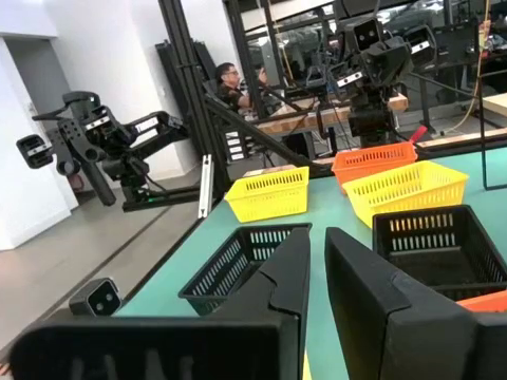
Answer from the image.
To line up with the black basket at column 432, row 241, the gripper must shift right.
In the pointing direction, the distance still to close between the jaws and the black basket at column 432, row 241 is 0.27 meters.
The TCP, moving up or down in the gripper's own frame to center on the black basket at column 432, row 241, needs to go 0.15 meters down.
